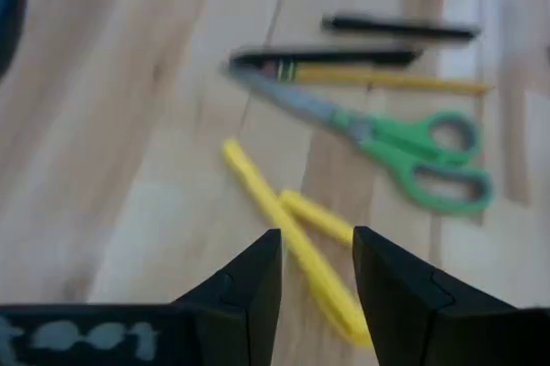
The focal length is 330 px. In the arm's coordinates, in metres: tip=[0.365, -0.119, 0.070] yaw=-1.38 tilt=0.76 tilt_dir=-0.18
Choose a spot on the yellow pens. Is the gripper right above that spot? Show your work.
Yellow pens: at (288, 226)
Where the gripper would land: (265, 267)
Offset right in the picture ≈ 0.010 m
Offset up in the picture ≈ 0.021 m
Picture right, in the arm's axes = (cos(yaw), sin(yaw)) = (cos(-1.38), sin(-1.38)) = (0.190, -0.982)
Picture up, in the arm's axes = (-sin(yaw), cos(yaw)) = (0.982, 0.190)
Move = offset right × picture right + offset up × picture up = 0.010 × (0.190, -0.982) + 0.021 × (0.982, 0.190) = (0.023, -0.006) m
Goal = tip + move = (0.365, -0.119) + (0.023, -0.006) = (0.388, -0.125) m
Distance to move = √(0.023² + (-0.006)²) = 0.024 m
Lined up (within 0.02 m)? 0.024 ≥ 0.02, so no
